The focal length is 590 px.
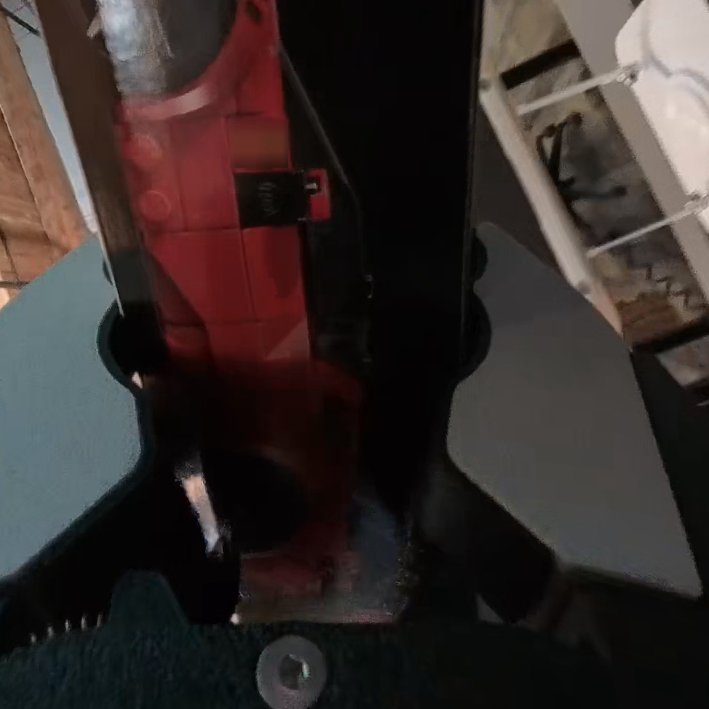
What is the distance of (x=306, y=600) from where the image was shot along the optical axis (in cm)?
12.1

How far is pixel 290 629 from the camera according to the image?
57 mm

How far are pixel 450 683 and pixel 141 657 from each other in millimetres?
26

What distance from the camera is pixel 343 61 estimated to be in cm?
6.9

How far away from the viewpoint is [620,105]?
0.643 metres

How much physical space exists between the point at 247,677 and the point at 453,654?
0.059 ft

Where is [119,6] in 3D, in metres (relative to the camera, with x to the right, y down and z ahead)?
(-0.029, -0.042, 0.063)

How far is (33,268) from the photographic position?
3.984m

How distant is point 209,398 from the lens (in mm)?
96

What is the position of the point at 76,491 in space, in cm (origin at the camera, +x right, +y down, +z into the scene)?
(-3.4, 1.6, 7.0)

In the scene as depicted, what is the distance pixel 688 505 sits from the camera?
0.246 feet

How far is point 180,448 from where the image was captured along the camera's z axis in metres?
0.102

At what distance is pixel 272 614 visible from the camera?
12.2cm

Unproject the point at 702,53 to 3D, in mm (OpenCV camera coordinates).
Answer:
(268, -241, 461)
